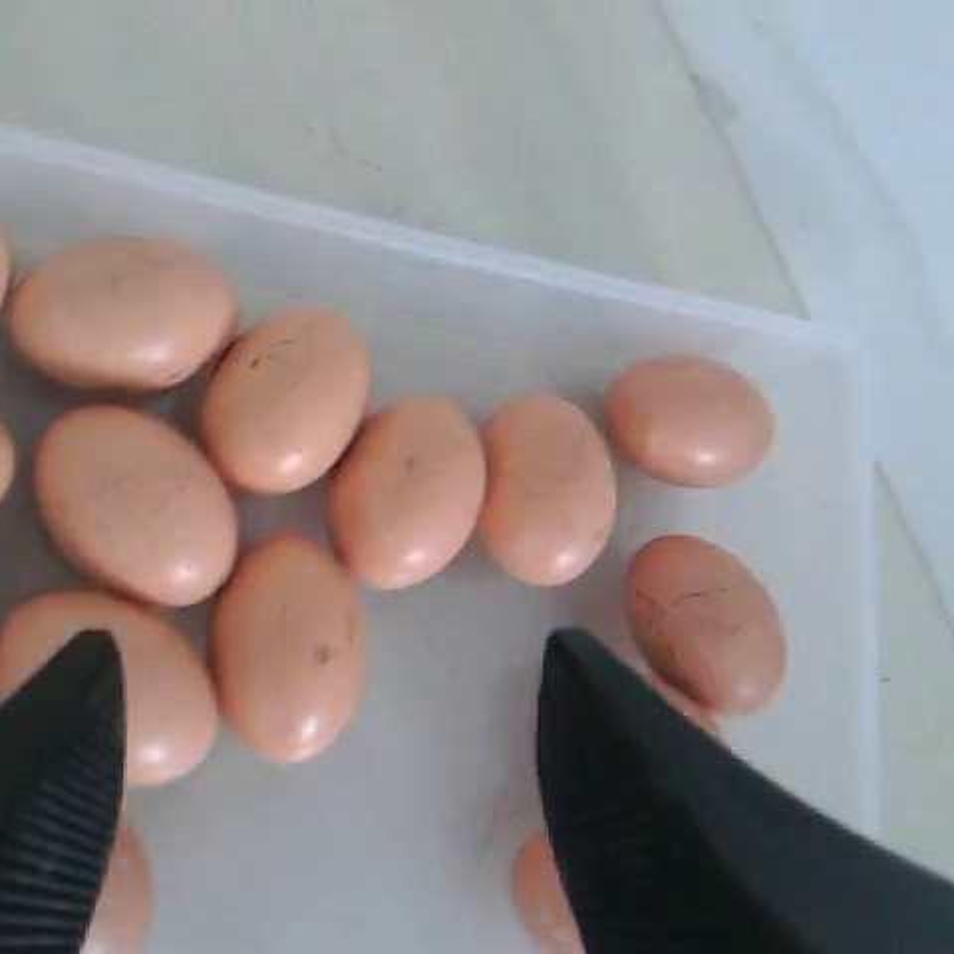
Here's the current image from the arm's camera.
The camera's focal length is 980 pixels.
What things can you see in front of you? I can see brown eggs, a translucent bin, a pale surface around it and two black gripper fingers.
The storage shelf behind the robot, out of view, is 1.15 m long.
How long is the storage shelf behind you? 1.15 m
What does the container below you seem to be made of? Translucent plastic
is the spot at pixel 161,678 more right than the gripper fingers
(Y/N) N
If the end effector travels 6 cm straight along where it's pointed, does it stop short of the spot at pixel 161,678? (Y/N) Y
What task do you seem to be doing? Picking up or sorting eggs
